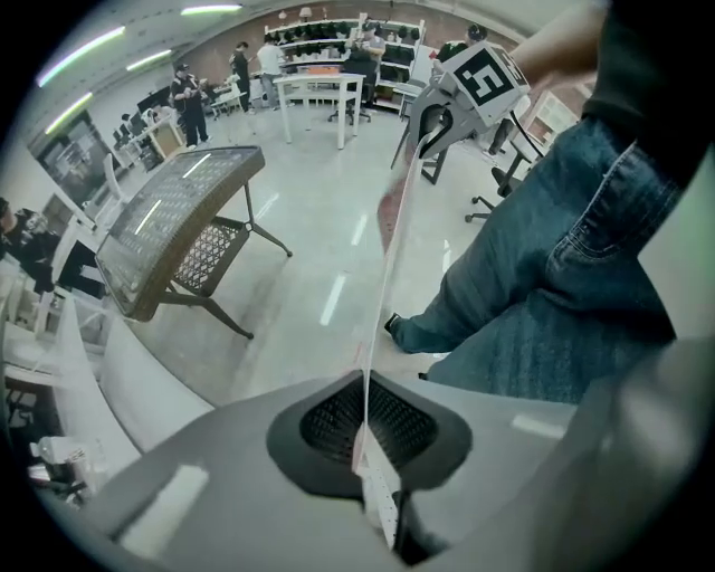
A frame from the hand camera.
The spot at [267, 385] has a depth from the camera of 72.0cm.
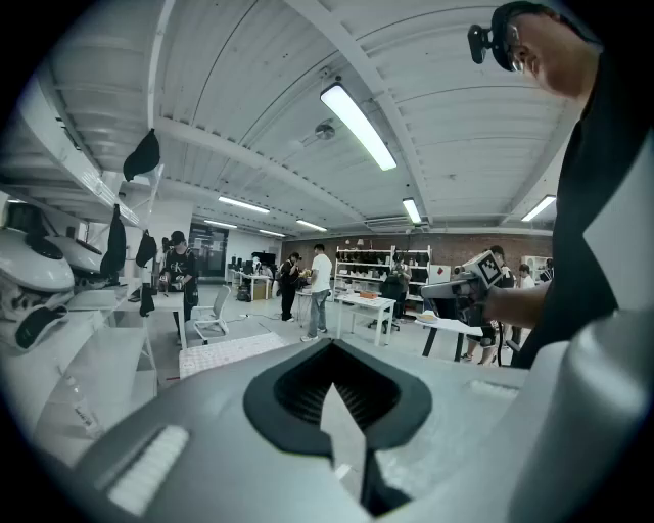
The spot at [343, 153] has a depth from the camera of 192.8cm.
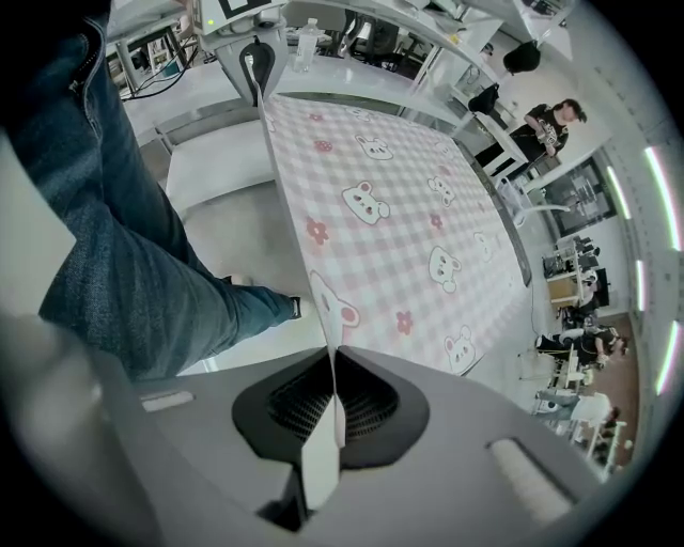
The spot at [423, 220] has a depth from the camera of 26.6cm.
